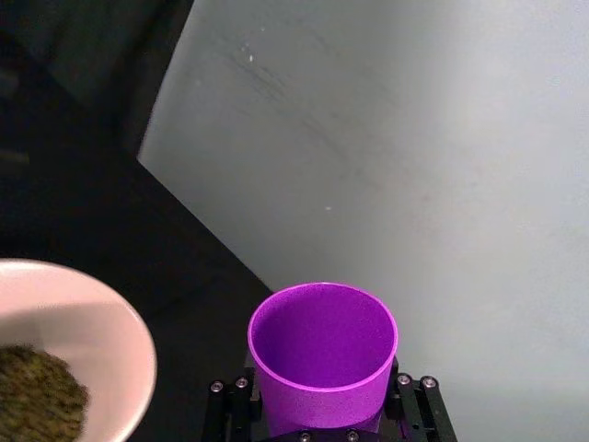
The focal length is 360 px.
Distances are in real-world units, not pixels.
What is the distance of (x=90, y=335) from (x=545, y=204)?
0.661 m

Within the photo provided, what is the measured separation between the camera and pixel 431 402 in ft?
0.420

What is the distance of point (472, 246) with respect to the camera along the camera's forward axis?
0.648 meters

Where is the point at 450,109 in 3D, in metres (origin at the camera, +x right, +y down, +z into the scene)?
(0.271, -0.194, 0.623)

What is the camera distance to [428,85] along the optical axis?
2.066 ft

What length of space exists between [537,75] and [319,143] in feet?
1.230

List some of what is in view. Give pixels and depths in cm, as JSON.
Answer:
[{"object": "cup", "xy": [324, 354], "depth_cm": 16.2}]

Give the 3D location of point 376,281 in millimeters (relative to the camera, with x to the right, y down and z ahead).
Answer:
(168, 121, 732)

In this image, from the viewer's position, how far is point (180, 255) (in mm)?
433

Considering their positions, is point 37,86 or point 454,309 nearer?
point 37,86

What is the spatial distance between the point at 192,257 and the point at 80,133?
0.818 feet

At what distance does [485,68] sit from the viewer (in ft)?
1.938

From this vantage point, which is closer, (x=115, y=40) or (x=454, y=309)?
(x=454, y=309)

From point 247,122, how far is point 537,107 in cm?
53.2

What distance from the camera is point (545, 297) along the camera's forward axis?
617mm

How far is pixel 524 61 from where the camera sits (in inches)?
22.35

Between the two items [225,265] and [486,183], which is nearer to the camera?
[225,265]

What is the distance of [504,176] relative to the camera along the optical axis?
608 millimetres
